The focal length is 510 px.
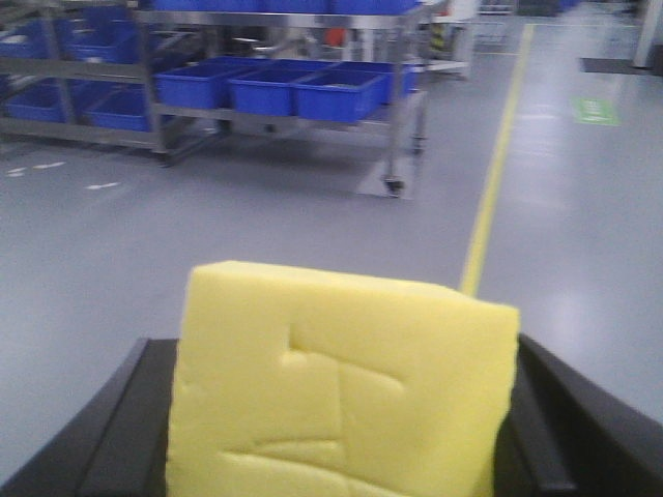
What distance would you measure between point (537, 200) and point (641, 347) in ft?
3.499

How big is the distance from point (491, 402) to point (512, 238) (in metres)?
2.275

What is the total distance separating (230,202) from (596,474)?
2622 millimetres

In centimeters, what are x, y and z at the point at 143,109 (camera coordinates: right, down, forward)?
(-122.4, -79.5, 337.9)

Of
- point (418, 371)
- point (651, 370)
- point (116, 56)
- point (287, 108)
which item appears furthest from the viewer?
point (116, 56)

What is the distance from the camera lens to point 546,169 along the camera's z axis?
2.868m

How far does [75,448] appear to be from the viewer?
0.078 metres

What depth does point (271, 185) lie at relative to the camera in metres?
2.801

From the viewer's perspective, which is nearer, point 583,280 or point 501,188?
point 583,280

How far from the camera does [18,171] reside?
3071 mm

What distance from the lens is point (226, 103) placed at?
2803 millimetres

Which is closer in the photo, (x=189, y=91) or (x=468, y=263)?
(x=468, y=263)

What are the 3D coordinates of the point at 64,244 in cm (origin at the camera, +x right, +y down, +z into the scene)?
(-117.7, 6.8, 228.7)

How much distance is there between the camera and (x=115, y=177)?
9.702 feet

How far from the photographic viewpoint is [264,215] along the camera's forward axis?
2.486 m

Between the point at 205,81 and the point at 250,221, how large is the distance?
0.825 meters

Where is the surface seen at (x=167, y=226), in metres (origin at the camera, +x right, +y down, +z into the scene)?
(-0.768, -0.017, 2.425)

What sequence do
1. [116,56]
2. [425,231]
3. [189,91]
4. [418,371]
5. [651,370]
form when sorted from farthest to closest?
[116,56] > [189,91] > [425,231] > [651,370] > [418,371]

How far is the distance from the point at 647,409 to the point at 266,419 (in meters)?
1.636

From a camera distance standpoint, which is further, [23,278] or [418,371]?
[23,278]

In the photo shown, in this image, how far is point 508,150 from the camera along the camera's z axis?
123.55 inches

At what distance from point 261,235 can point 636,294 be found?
1.509 metres

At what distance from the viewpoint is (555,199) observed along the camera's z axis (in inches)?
99.96
